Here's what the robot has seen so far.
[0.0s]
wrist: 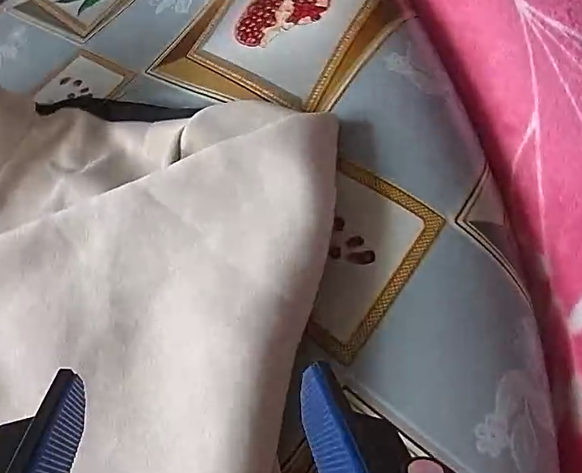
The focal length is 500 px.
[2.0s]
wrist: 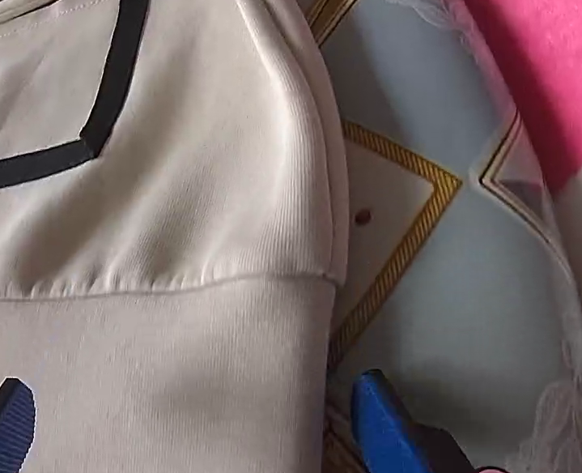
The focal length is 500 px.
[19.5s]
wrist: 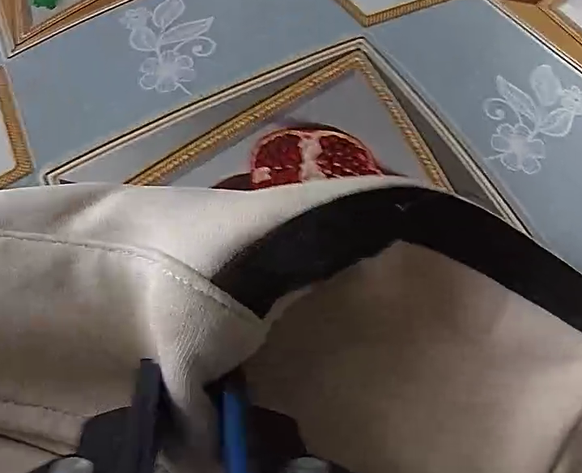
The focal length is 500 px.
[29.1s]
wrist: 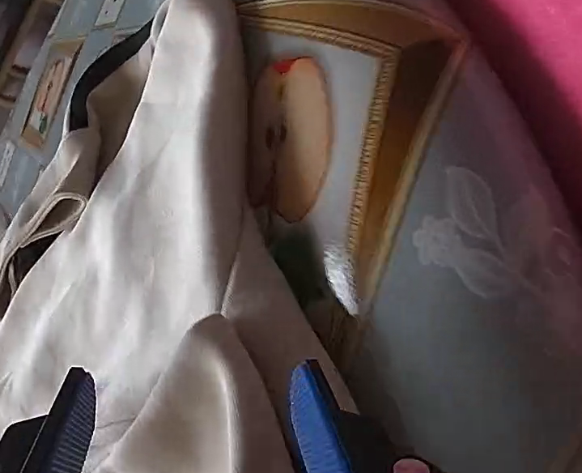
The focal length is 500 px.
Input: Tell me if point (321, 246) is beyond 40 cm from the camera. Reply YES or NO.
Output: NO
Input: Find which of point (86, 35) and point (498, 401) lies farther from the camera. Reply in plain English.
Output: Point (86, 35) is further.
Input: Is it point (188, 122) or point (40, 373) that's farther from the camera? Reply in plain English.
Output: It would be point (40, 373).
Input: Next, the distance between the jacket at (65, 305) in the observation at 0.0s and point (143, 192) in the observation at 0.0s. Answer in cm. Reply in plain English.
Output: Roughly 5.9 cm.
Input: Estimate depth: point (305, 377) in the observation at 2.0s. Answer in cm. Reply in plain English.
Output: Point (305, 377) in the observation at 2.0s sits about 12.0 cm away.
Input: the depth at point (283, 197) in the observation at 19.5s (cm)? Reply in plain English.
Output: I'd say 11.4 cm.
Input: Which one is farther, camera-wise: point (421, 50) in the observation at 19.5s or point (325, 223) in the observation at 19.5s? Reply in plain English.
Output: That would be point (421, 50) in the observation at 19.5s.
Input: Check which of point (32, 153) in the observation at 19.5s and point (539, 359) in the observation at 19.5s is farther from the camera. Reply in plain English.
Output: Point (32, 153) in the observation at 19.5s, by depth.
